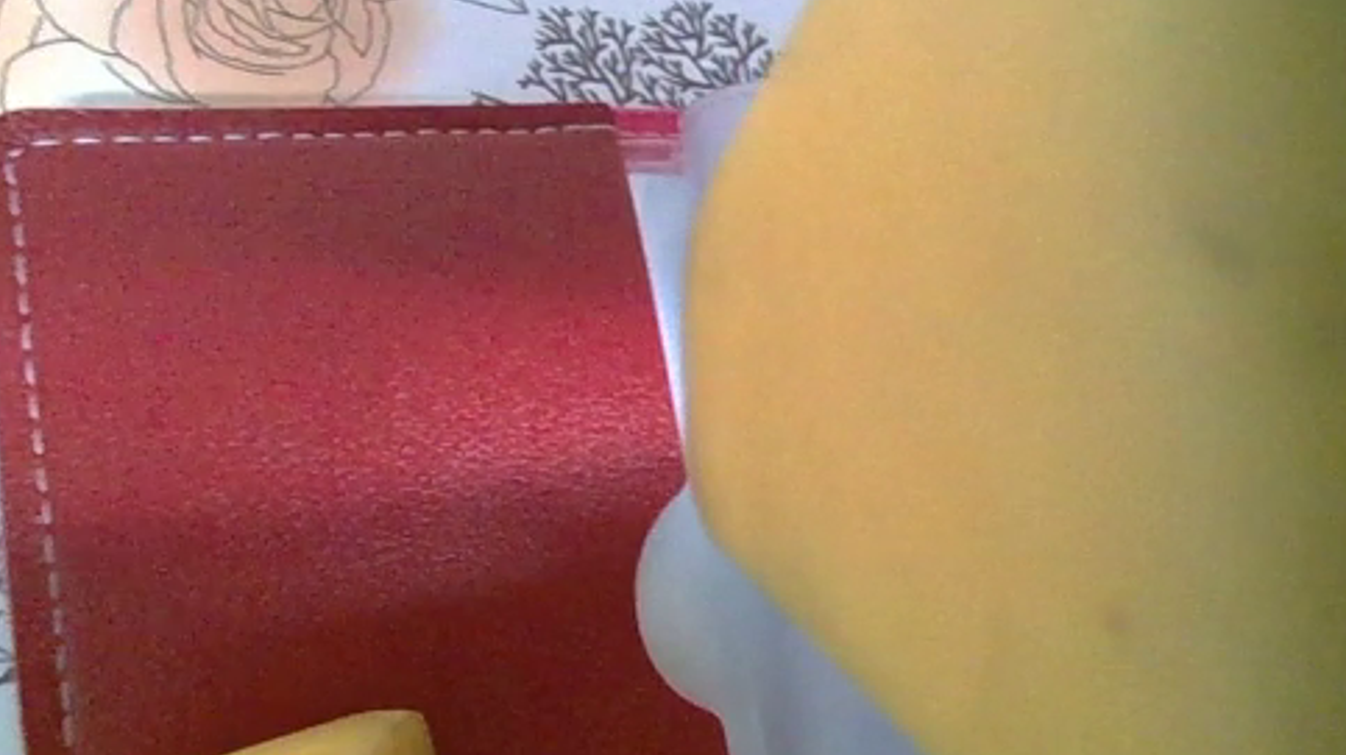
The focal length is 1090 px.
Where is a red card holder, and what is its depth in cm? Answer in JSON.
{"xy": [341, 441], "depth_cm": 9.8}
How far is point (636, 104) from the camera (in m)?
0.124
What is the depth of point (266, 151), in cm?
10.3
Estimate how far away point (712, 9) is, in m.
0.130
